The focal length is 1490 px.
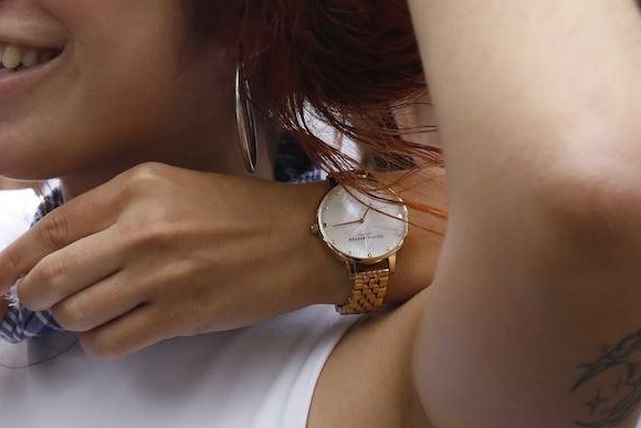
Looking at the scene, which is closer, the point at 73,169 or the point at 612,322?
the point at 612,322

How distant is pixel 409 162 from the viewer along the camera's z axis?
1425 mm

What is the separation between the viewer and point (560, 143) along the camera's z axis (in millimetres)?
1003

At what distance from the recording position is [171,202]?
129cm

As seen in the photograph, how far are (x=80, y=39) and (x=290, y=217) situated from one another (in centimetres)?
25

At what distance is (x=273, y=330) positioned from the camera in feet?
4.67

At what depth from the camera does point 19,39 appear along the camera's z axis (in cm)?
134

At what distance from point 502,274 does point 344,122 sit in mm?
418

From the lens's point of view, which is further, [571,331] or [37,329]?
[37,329]

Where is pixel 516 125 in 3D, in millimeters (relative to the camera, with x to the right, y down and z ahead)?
(131, -60, 1021)

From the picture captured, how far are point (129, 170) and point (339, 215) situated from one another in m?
0.19

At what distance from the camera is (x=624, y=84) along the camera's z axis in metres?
1.03

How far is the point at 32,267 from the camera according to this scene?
4.27 feet

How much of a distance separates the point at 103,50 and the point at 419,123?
1.18 feet

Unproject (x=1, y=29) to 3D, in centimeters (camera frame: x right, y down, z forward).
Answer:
(-29, -17, 134)

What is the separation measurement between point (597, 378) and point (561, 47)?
0.24 m

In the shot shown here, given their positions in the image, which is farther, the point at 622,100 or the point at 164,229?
the point at 164,229

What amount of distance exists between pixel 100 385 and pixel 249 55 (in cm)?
35

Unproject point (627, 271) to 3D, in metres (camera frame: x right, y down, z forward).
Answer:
(0.20, 0.04, 1.03)

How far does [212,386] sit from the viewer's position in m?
1.39

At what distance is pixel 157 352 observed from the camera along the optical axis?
1441mm
